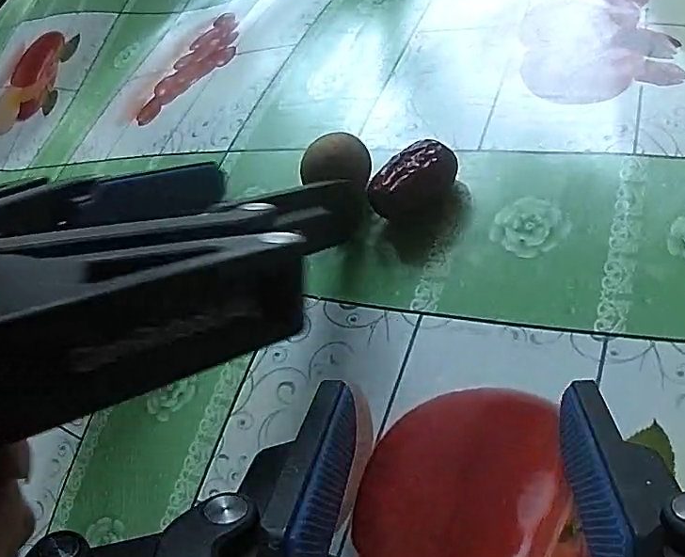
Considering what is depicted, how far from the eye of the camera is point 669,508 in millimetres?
69

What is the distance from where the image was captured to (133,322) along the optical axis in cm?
9.0

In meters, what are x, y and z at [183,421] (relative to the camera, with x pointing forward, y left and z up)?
(0.173, 0.050, -0.044)

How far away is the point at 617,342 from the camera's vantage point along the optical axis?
0.419ft

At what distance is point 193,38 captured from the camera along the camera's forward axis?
0.331 m

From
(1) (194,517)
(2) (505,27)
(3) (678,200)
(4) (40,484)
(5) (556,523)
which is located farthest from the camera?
(2) (505,27)

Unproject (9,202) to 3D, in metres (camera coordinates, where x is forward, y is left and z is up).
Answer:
(0.144, 0.096, 0.020)

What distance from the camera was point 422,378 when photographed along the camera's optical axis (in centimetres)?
14.7

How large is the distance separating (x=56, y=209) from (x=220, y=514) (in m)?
0.121

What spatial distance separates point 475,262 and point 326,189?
4.8 centimetres

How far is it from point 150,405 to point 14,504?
0.226 ft

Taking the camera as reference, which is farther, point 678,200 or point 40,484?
point 40,484

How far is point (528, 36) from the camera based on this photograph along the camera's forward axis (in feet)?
0.663

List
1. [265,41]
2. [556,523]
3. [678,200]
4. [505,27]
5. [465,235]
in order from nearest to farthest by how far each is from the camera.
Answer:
1. [556,523]
2. [678,200]
3. [465,235]
4. [505,27]
5. [265,41]

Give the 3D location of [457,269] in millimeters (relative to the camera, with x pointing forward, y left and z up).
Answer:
(160, -32, 2)

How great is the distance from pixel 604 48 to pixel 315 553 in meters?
0.188

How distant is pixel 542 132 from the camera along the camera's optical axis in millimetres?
173

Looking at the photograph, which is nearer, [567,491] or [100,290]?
[100,290]

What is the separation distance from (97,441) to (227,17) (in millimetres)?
256

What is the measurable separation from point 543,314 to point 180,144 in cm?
19.0

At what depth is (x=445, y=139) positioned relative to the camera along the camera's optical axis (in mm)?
189

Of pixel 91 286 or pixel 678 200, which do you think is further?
pixel 678 200

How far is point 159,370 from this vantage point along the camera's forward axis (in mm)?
95
